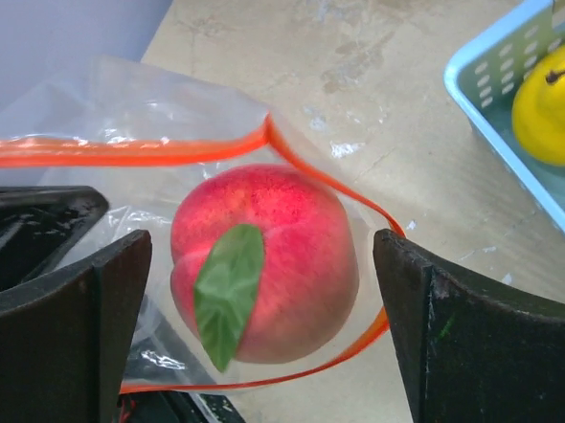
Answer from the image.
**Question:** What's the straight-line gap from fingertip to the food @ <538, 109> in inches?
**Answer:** 6.7

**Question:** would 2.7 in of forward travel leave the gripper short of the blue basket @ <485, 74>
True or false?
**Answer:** True.

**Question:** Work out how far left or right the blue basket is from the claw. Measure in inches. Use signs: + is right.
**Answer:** 5.3

